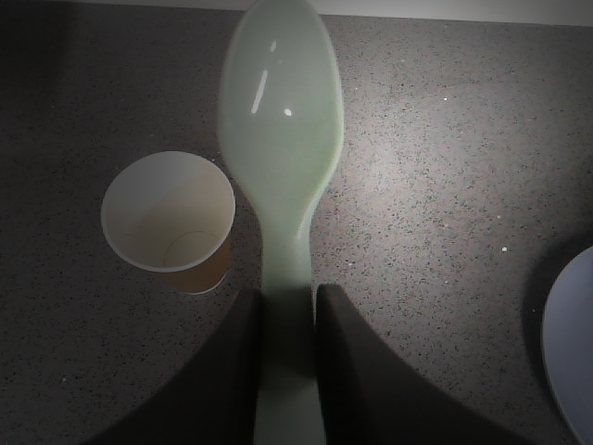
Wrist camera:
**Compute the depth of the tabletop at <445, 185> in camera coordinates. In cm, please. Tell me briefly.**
Maybe 46.2 cm.

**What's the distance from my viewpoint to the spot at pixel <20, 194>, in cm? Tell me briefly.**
It's 44.8 cm away.

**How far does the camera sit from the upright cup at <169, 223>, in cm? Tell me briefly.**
Its depth is about 39.7 cm.

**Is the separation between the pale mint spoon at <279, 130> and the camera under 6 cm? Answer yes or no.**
No.

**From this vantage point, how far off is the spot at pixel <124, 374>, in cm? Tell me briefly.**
I'd say 37.9 cm.

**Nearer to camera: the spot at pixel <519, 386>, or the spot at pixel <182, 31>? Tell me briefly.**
It looks like the spot at pixel <519, 386> is nearer.

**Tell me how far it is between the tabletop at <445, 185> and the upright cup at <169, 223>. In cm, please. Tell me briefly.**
Just about 27.3 cm.

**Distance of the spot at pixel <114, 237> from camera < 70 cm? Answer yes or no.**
Yes.

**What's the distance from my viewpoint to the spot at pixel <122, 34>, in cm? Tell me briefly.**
Its depth is about 53.6 cm.

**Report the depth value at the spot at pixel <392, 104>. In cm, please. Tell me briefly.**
Maybe 50.5 cm.

